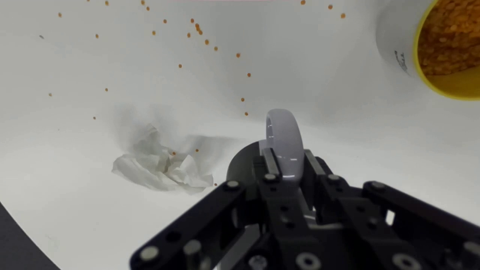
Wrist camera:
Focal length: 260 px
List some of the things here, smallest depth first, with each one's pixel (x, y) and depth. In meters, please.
yellow and white cup: [399, 25], 0.192 m
crumpled white tissue: [150, 164], 0.345 m

